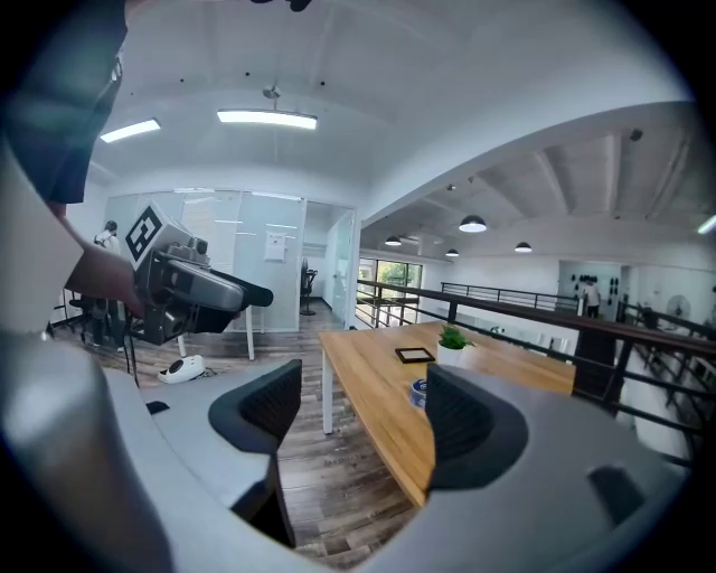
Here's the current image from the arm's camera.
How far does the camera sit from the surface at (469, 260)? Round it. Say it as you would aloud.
Twenty feet.

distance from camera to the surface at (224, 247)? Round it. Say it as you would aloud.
Seven feet.

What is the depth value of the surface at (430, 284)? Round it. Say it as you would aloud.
Twenty-two feet.

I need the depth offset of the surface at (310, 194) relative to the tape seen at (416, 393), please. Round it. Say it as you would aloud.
Seven feet.

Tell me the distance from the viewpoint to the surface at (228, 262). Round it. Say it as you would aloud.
Eight feet.

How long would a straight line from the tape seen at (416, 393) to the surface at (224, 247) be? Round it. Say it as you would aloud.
Ten feet.

